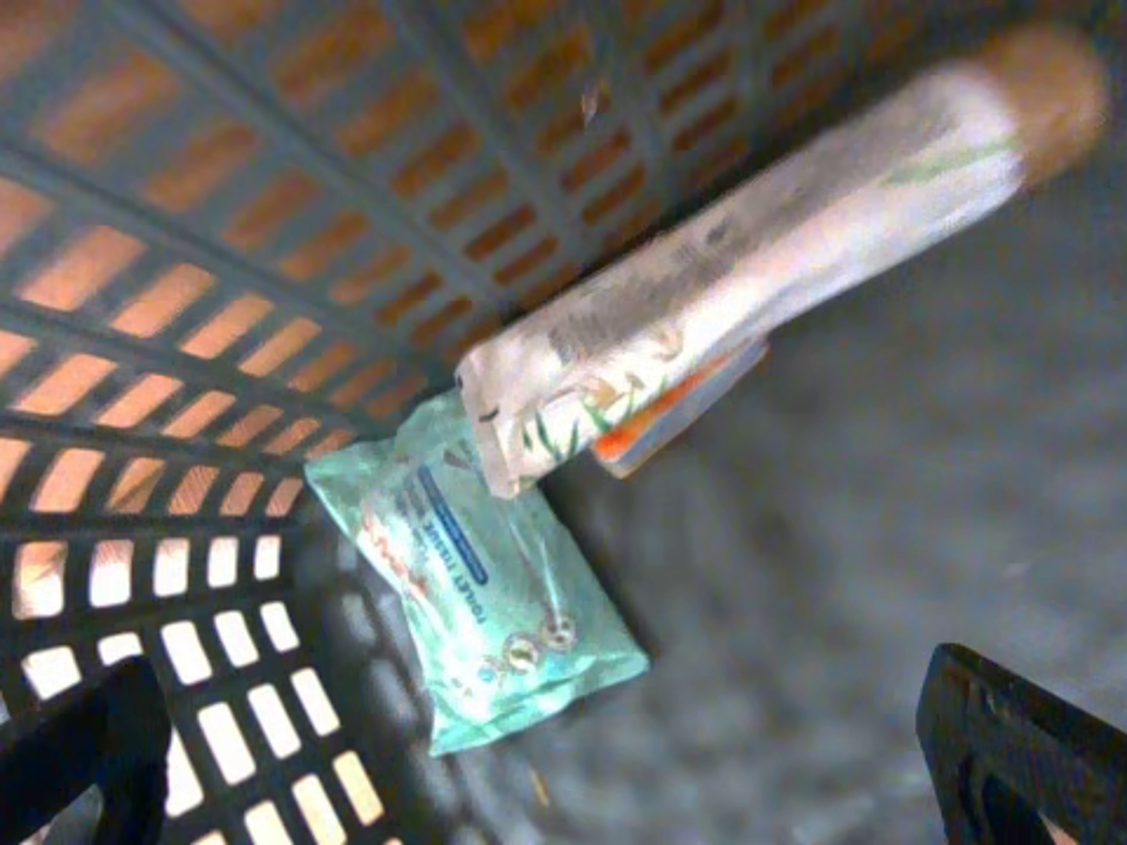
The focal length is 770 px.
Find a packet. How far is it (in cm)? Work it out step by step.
Pixel: (513, 620)
Edges: (404, 426), (545, 717)
Size in the image = √((545 - 404)² + (717 - 426)²) = 323 px
Actual size ≈ 12.1 cm
Distance from the camera = focal length · actual size / size in the image = 770 · 12.1 / 323 = 28.8 cm
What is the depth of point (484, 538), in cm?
27.2
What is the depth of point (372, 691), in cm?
30.0
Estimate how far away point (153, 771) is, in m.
0.091
